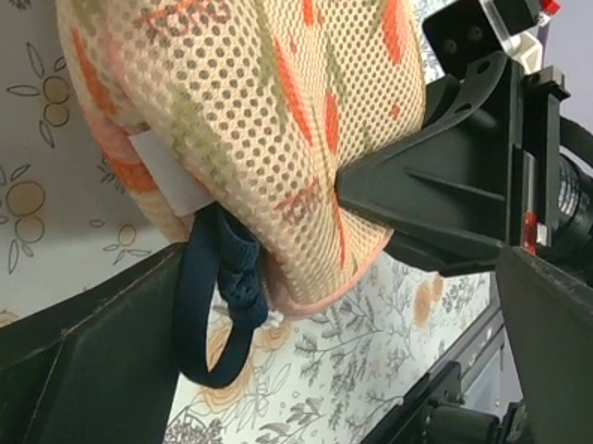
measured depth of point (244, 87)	14 cm
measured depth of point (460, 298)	60 cm
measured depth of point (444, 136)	23 cm
